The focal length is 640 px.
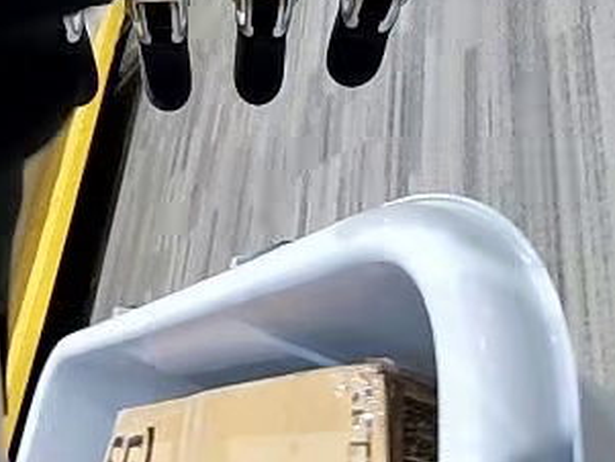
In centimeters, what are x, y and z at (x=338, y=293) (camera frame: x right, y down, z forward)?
(1.0, 2.1, 21.5)

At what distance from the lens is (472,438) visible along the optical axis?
0.457 feet

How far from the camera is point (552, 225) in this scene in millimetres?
643

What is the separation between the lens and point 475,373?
0.146 metres

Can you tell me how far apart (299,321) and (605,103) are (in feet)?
1.684

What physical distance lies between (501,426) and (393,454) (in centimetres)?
8.1

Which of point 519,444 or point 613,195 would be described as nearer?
point 519,444

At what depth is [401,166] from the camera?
83.2 cm

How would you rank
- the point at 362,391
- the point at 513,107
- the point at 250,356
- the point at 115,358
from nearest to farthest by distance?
1. the point at 362,391
2. the point at 250,356
3. the point at 115,358
4. the point at 513,107

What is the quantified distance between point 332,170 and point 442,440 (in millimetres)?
802

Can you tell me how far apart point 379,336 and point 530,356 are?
0.297ft

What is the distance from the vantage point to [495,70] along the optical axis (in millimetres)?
766

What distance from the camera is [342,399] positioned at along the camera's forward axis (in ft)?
0.763

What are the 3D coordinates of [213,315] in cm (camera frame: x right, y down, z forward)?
(-3.9, 3.5, 26.5)

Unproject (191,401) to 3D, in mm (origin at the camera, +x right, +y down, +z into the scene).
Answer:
(-58, 85, 317)

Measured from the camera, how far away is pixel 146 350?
0.329 m

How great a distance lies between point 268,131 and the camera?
1.105m

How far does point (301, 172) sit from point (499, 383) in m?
0.860

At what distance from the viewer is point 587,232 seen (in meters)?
0.613

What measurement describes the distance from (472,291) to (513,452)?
37 millimetres

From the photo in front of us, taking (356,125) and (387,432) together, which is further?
(356,125)

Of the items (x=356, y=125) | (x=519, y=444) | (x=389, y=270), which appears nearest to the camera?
(x=519, y=444)

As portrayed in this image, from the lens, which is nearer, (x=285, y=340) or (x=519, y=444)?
(x=519, y=444)
